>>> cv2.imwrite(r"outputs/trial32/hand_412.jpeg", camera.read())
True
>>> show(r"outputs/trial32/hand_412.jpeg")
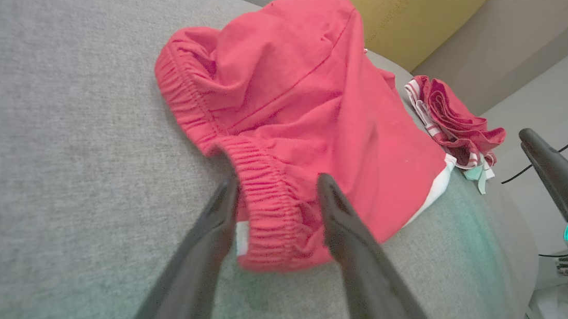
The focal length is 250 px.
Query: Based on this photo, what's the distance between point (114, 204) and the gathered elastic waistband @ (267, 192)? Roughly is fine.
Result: approx. 6 centimetres
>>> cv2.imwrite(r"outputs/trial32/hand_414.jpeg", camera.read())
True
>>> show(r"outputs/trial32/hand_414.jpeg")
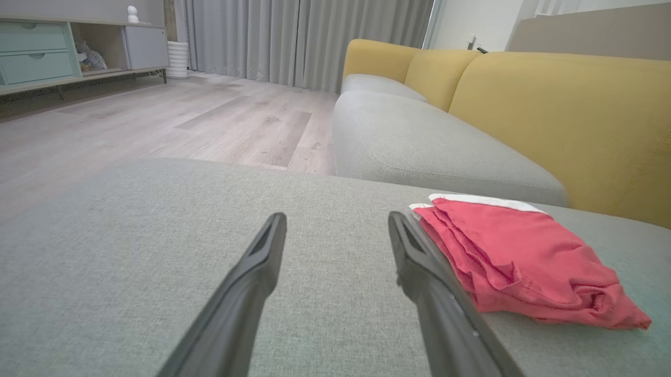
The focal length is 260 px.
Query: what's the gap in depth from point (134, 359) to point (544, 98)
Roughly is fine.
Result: approx. 68 centimetres
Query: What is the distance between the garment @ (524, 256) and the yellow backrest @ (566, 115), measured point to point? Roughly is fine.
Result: approx. 80 centimetres
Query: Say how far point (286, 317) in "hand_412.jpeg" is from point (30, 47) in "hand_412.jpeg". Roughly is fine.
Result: approx. 17 centimetres
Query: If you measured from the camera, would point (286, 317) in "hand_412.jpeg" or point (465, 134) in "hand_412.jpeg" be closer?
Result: point (286, 317) in "hand_412.jpeg"
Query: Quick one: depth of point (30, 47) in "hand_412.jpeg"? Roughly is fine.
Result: approx. 11 centimetres
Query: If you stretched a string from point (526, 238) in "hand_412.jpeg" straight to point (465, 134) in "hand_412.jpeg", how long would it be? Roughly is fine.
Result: approx. 21 centimetres
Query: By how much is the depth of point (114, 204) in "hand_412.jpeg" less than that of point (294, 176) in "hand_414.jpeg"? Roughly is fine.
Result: 29 centimetres
